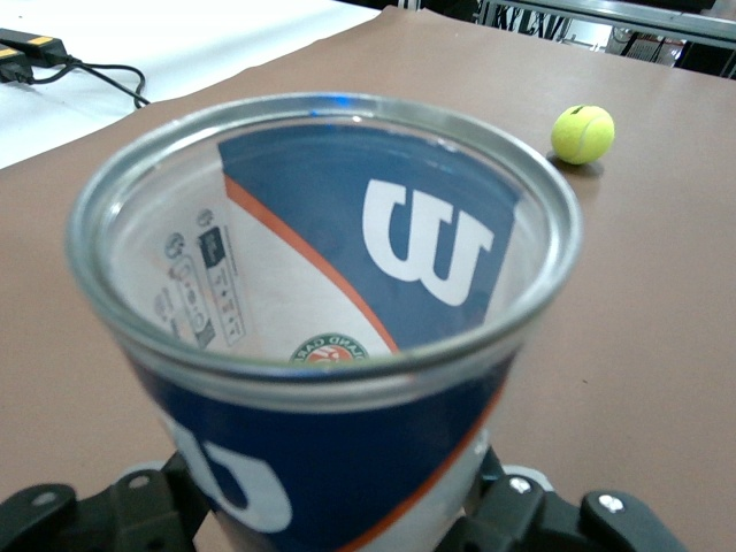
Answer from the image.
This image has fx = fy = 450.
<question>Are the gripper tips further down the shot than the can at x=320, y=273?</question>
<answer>yes</answer>
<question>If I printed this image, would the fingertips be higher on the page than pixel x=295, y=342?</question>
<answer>no</answer>
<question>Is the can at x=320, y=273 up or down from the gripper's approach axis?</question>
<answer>up</answer>
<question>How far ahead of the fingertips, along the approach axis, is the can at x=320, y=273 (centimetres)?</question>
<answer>0.8</answer>
